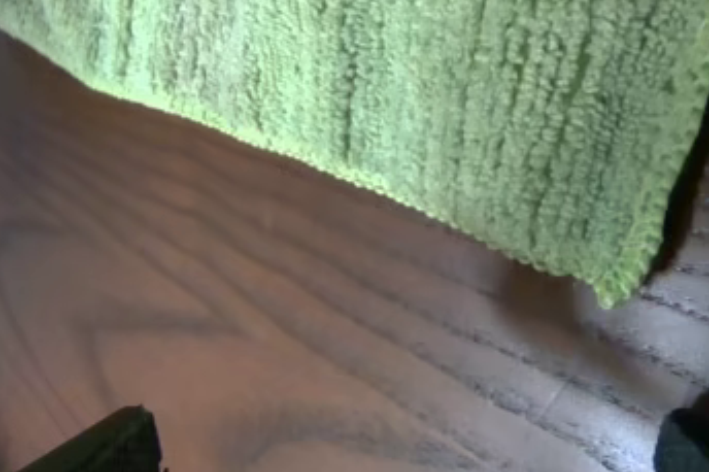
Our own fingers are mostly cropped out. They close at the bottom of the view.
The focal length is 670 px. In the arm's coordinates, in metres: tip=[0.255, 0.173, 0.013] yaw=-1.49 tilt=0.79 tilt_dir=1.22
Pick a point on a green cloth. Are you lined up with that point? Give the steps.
Green cloth: pixel (433, 15)
Where the gripper would land, going straight down: (497, 410)
Gap right in the picture ≈ -0.014 m
Gap up in the picture ≈ 0.065 m
Picture right, in the arm's axes = (cos(yaw), sin(yaw)) = (cos(-1.49), sin(-1.49)) = (0.081, -0.997)
Picture up, in the arm's axes = (-sin(yaw), cos(yaw)) = (0.997, 0.081)
Move = gap right × picture right + gap up × picture up = -0.014 × (0.081, -0.997) + 0.065 × (0.997, 0.081) = (0.064, 0.019) m
Target = tip + move = (0.255, 0.173) + (0.064, 0.019) = (0.319, 0.192) m
Length of the move = √(0.064² + 0.019²) = 0.067 m
Lined up (within 0.02 m)? 0.067 ≥ 0.02, so no
